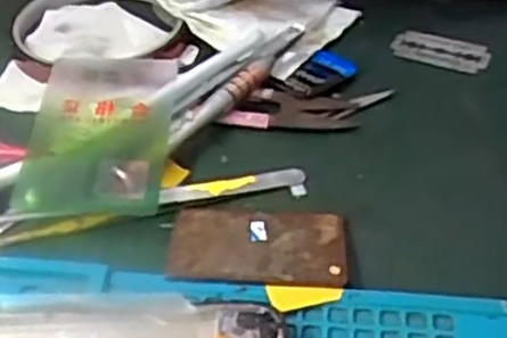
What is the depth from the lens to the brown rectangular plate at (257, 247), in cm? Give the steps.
Edge pixels: (168, 242), (347, 251)
True size across the line of sight ≈ 6.2 cm
Size in the image = sqrt((347 - 168)^2 + (251 - 242)^2) = 179 px
Focal length ≈ 790 px
Distance = focal length * true size / size in the image = 790 * 6.2 / 179 = 27.4 cm
